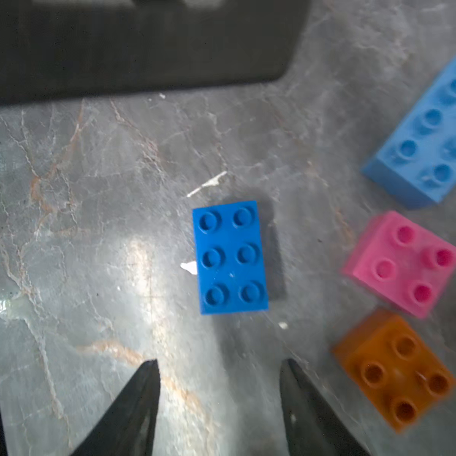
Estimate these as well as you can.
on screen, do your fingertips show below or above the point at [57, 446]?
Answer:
In the camera image, the fingertips are above the point at [57, 446].
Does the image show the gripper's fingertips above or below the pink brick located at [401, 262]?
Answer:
The gripper's fingertips appear below the pink brick located at [401, 262] in the image.
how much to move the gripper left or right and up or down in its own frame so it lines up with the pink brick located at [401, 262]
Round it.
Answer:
To center the pink brick located at [401, 262] on the tool axis, the gripper moves 8 cm right and 3 cm up.
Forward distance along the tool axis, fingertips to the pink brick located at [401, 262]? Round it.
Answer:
The fingertips would come level with the pink brick located at [401, 262] after a forward move of 3 cm.
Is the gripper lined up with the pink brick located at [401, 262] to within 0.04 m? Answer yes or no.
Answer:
No.
